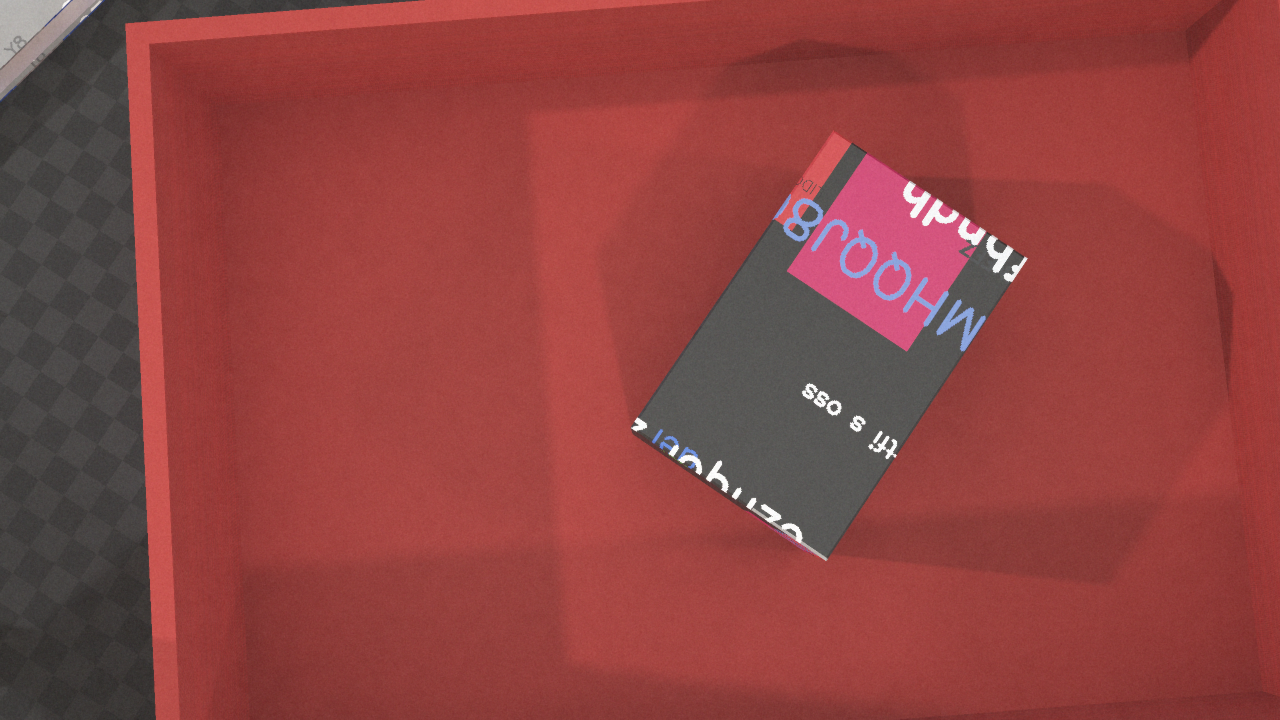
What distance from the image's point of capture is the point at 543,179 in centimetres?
50.7

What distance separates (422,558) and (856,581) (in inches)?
6.24

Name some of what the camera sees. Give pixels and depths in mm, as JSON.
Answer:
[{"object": "box", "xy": [828, 346], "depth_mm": 439}]

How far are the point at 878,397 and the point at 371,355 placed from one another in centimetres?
18.8

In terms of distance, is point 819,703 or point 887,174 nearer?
point 887,174

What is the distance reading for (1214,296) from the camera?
19.76 inches

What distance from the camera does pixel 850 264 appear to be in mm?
441

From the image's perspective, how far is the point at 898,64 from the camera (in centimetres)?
51.1

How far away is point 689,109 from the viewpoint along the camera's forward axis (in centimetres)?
50.9

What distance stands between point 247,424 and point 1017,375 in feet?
0.933

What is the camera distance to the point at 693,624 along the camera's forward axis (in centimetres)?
49.2

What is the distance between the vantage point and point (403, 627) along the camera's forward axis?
493 mm

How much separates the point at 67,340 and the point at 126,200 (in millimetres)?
57

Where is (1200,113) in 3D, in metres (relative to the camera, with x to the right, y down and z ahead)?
(0.208, -0.092, 0.503)

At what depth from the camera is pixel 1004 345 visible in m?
0.501

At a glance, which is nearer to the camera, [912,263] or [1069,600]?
[912,263]

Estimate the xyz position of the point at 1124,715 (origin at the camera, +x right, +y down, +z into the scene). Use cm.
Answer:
(16.6, 12.2, 46.4)

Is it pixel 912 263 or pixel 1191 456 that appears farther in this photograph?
pixel 1191 456
